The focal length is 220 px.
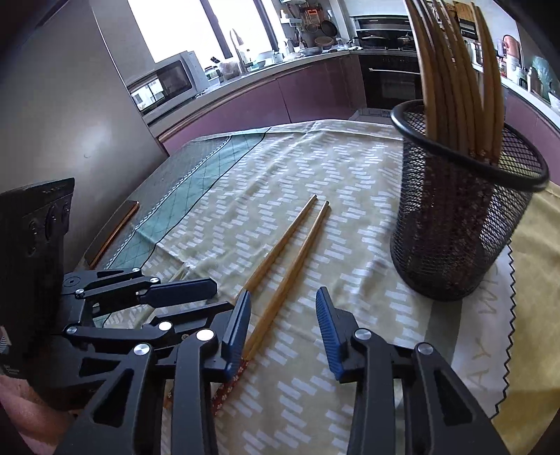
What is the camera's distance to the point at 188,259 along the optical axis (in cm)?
19.8

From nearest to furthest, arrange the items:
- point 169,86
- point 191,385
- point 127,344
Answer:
point 191,385
point 127,344
point 169,86

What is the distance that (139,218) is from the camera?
30.0cm

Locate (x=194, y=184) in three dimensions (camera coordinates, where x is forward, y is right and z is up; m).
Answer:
(0.300, -0.132, 0.089)

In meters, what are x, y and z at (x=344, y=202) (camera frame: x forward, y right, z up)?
(0.187, 0.058, 0.037)

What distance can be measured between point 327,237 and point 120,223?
0.349m

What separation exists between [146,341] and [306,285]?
0.354 feet

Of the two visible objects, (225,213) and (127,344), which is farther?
(225,213)

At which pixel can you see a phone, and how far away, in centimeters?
(116,228), 29.6 centimeters

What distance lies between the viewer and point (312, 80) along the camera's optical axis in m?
1.175

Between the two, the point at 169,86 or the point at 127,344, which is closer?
the point at 127,344

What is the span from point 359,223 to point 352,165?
89mm

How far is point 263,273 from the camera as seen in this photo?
0.163 meters

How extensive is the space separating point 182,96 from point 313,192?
0.918 metres

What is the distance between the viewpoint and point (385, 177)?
0.190 metres

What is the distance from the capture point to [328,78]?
134.9 centimetres

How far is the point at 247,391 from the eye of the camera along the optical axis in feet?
0.359

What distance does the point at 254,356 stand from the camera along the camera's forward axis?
124 mm
